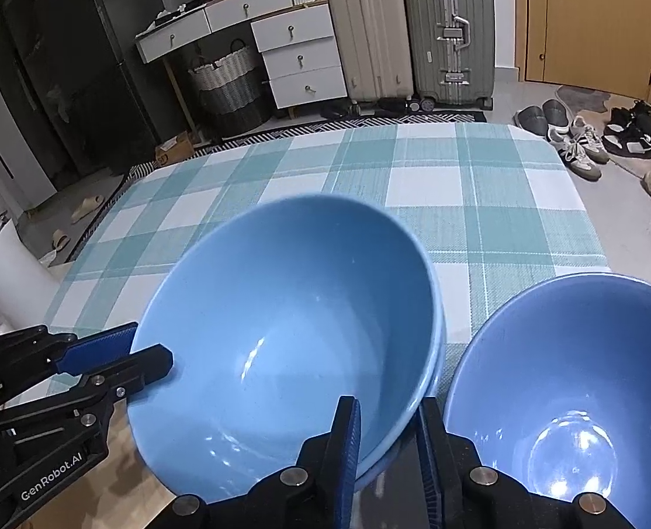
Query: Tell me how far into the scene point (230, 325) sits, measured from the camera. A rough figure will do. Write numbers in words.
Result: Two hundred forty-one millimetres
Query: In the actual world, point (108, 284) is how far from point (546, 450)? A rough figure will do. Write numbers in words.
Result: Five hundred twenty-four millimetres
Query: For this image, determine the depth of point (189, 318). A rough figure will do. Write numbers in words.
Result: Two hundred twenty-nine millimetres
Query: Which one is more distant from the lens: point (490, 505) or point (546, 450)?
Result: Point (546, 450)
Query: Check whether the distance from the camera to point (570, 428) is below 110 millimetres. Answer yes or no.
Result: No
Query: If I drew a straight line from point (570, 428) to point (595, 472), how long would it be? A rough figure will do. Write numbers in words.
Result: Thirty-six millimetres
Query: distance from camera to point (108, 284)? A rough figure will do. Write numbers in words.
Result: Four hundred thirty-five millimetres
